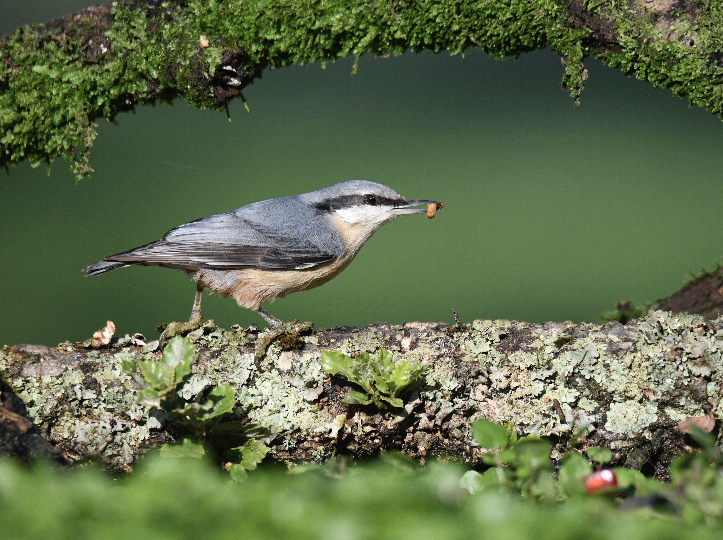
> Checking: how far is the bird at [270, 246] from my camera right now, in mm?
302mm
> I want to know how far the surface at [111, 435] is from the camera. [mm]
227mm
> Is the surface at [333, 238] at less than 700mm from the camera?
yes
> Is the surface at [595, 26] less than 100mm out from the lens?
no
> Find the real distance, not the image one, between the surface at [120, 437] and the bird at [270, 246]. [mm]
98mm
